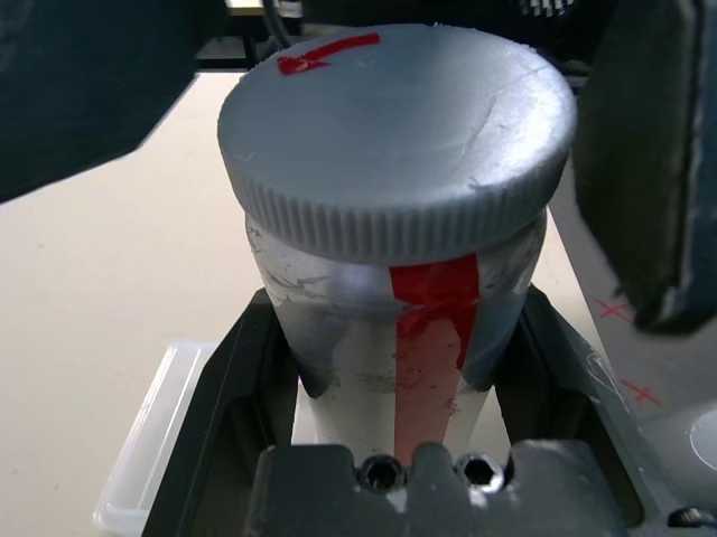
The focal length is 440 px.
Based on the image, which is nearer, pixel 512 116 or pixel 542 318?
pixel 512 116

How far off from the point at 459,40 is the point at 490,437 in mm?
230

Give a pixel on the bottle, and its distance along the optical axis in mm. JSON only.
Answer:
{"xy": [399, 324], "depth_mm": 69}

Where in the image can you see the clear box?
[150, 431]

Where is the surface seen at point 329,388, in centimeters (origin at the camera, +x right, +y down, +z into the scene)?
(-0.6, 2.4, 9.0)

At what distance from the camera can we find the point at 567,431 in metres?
0.079

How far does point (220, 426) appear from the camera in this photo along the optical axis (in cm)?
7.5

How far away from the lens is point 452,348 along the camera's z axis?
0.246 ft

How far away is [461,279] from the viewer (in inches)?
2.50

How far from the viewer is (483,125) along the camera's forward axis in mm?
61

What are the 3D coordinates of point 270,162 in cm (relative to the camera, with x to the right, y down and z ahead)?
(-1.2, -1.5, 6.0)

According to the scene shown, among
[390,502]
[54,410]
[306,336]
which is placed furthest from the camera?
[54,410]

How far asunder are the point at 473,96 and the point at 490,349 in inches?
1.77

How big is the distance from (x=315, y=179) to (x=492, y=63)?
3.7cm

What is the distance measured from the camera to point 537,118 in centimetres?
6.1

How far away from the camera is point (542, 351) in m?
0.085

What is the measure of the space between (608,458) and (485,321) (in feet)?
0.092

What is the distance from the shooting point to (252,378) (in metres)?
0.083
